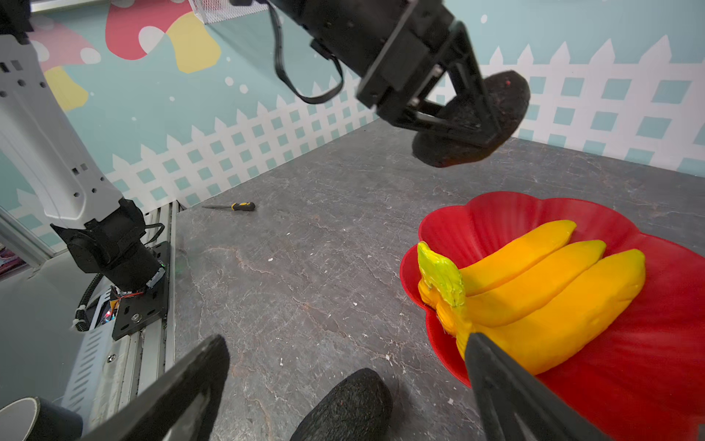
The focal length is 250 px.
Operator: Which way along the image's horizontal axis does the yellow-green oblong fruit at pixel (503, 305) need to go to meet the red fruit bowl at pixel (632, 382)? Reply with left or right.
Robot: right
Operator: If you start at the red fruit bowl at pixel (632, 382) and move toward the yellow-green oblong fruit at pixel (503, 305) in the picture, do you go down or up?
Robot: up
